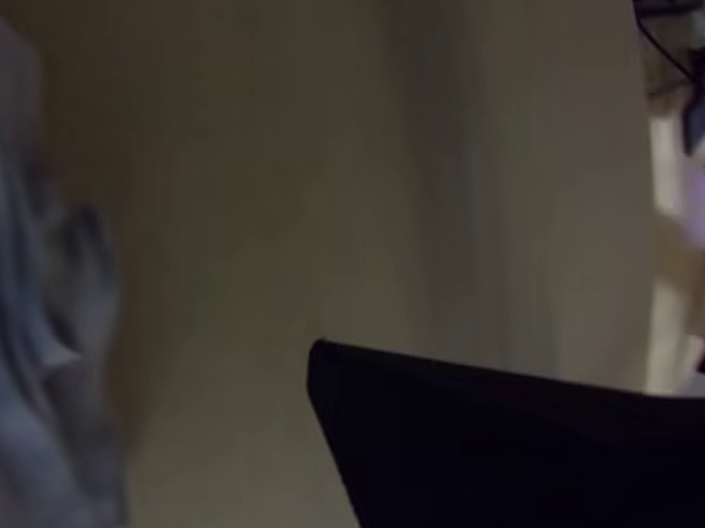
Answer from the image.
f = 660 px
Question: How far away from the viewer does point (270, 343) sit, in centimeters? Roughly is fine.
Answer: About 31 centimeters.

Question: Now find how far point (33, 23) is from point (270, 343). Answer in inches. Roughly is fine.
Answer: My estimate is 7 inches.

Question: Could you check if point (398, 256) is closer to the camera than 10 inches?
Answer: No.

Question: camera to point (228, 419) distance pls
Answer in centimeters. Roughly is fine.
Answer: That's 30 centimeters.

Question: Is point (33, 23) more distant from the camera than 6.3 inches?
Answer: Yes.

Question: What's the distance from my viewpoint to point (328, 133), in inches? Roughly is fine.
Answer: 13 inches.

